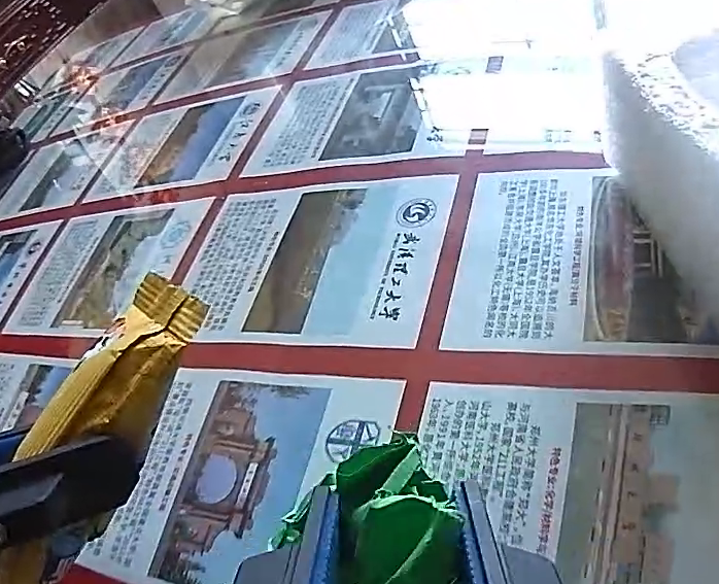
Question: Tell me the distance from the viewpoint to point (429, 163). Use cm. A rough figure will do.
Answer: 23

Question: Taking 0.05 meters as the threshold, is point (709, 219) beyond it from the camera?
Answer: Yes

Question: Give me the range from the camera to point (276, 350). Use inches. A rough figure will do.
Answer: 8

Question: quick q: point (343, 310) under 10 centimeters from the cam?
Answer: No

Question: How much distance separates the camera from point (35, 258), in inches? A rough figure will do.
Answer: 12

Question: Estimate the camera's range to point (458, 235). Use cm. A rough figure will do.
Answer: 20

